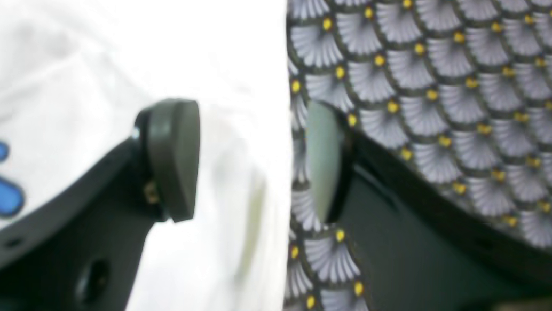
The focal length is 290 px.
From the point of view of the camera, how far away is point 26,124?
0.447ft

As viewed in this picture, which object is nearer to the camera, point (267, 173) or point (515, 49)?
point (267, 173)

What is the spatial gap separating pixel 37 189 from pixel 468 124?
246 mm

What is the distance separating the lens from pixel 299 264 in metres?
0.166

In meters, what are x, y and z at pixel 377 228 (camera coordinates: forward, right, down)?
(0.078, 0.026, 0.019)

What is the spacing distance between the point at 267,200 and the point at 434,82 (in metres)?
0.125

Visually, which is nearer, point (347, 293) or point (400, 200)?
point (400, 200)

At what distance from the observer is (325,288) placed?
0.555 ft

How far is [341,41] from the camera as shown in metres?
0.170

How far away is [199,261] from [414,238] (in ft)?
0.394

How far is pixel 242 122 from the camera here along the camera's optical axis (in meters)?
0.159

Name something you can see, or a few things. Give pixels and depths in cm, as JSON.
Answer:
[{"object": "T-shirt", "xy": [123, 14], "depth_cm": 14.5}]

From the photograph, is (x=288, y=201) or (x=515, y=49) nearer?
(x=288, y=201)

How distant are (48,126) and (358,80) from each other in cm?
16.9

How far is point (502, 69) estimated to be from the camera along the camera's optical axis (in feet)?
0.637

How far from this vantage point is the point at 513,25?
0.196 m

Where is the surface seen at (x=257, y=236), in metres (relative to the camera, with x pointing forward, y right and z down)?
(0.161, -0.011, 0.044)

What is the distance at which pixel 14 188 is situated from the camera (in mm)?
136
